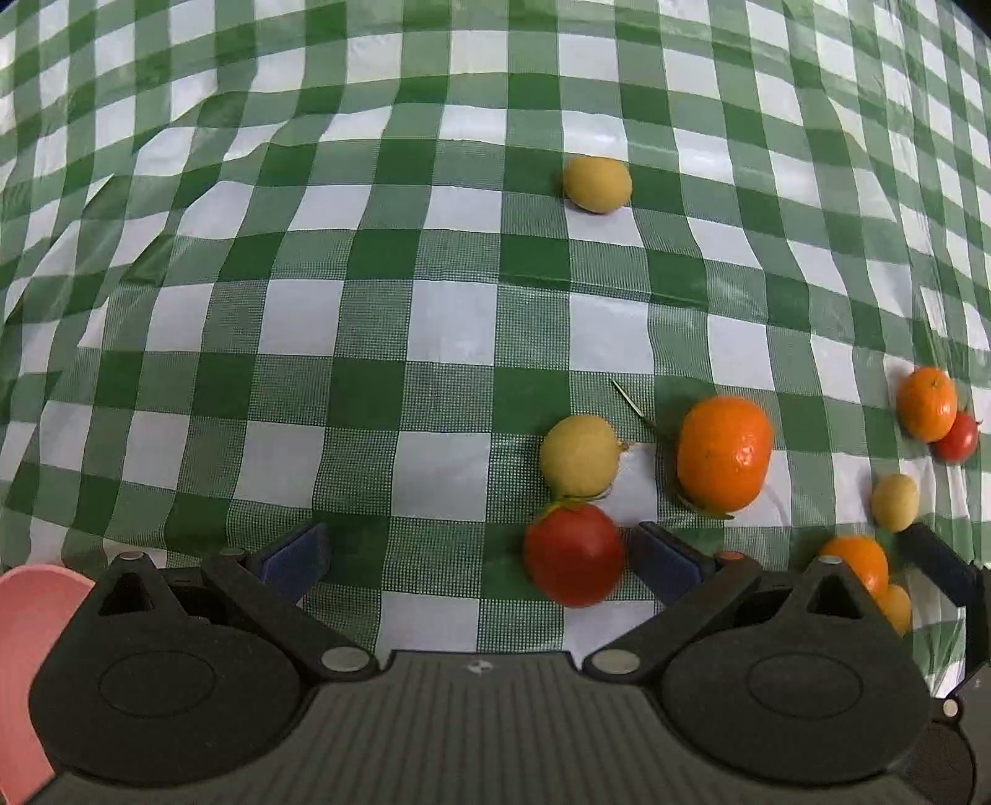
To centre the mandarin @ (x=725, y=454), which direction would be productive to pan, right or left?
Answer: right
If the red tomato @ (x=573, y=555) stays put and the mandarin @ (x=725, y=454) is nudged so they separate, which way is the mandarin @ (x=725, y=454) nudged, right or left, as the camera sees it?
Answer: right
